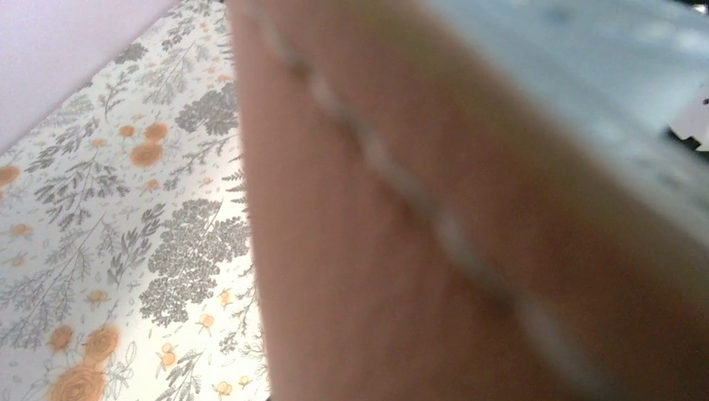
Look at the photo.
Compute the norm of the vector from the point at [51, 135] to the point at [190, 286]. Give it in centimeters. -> 30.5 cm
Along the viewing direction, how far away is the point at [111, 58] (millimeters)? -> 575 mm
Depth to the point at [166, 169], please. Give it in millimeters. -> 468 mm
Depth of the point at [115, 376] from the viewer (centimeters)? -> 33.6 cm
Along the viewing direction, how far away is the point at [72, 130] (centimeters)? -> 48.7 cm
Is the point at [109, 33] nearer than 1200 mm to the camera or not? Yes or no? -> yes
